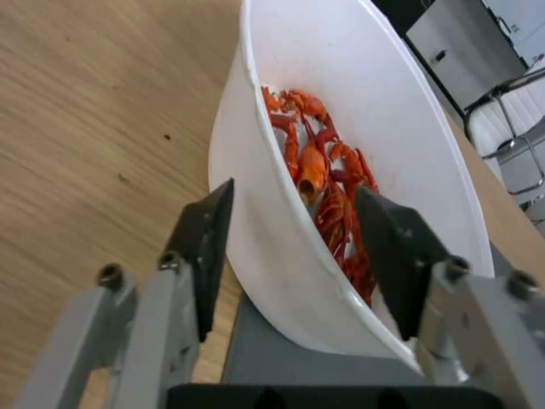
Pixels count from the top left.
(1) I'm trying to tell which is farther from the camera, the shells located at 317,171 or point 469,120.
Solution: point 469,120
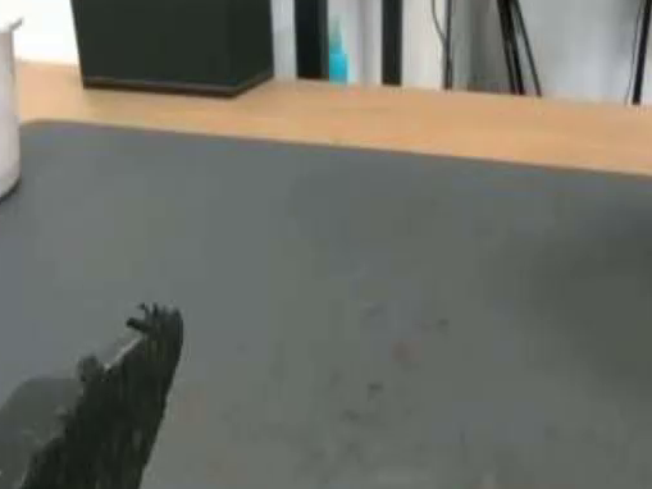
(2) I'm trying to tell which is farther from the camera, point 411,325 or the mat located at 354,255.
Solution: the mat located at 354,255
